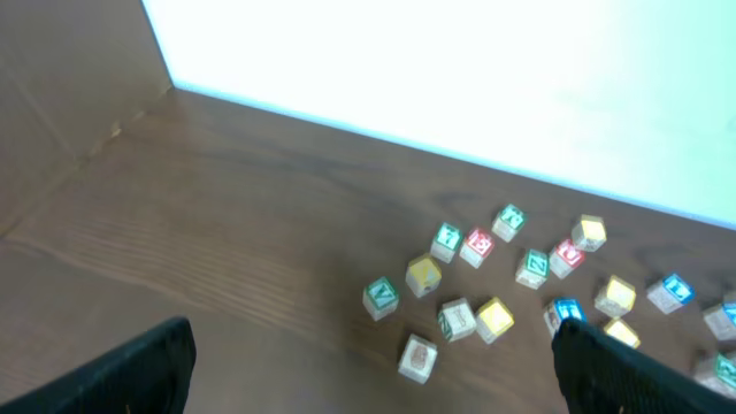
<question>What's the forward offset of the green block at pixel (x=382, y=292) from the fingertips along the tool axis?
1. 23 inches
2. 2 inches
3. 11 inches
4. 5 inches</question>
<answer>3. 11 inches</answer>
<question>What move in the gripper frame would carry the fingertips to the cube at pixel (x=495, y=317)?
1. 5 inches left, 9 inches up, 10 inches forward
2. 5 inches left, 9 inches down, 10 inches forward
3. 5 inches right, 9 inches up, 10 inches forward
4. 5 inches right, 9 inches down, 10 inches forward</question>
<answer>4. 5 inches right, 9 inches down, 10 inches forward</answer>
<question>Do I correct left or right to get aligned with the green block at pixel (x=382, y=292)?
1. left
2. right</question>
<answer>2. right</answer>
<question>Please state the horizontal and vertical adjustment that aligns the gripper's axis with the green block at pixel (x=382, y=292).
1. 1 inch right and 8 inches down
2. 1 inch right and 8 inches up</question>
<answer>1. 1 inch right and 8 inches down</answer>
